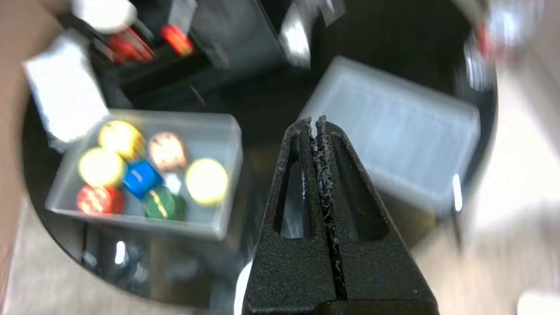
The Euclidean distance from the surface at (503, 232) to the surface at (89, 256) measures 0.880 m.
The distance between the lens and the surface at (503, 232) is 0.846 m.
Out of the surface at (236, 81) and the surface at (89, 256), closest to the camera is the surface at (89, 256).
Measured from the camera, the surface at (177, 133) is 0.590 m away.
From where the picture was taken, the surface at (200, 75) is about 0.672 m away.
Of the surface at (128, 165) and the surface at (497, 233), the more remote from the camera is the surface at (497, 233).
